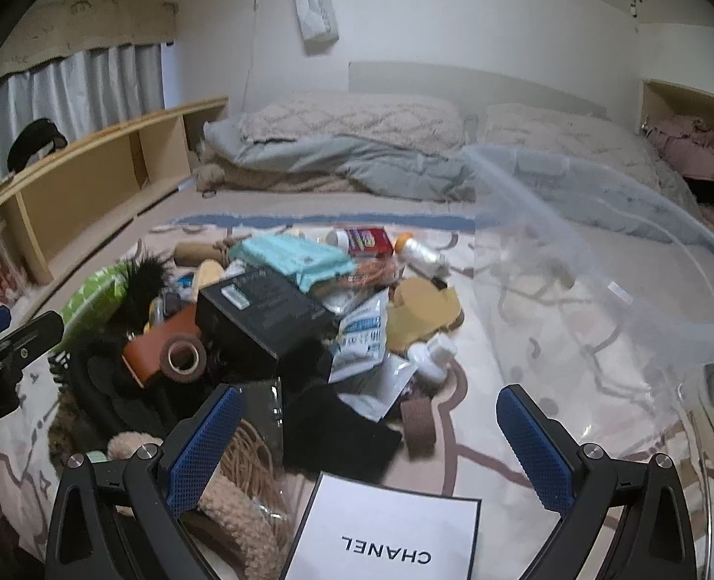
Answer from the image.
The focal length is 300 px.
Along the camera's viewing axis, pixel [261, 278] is 29.3 cm out.
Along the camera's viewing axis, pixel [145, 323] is 33.5 cm out.
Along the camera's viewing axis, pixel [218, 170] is 79.5 cm out.
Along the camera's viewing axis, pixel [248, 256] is 36.2 cm out.
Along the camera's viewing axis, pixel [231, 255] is 37.5 cm out.
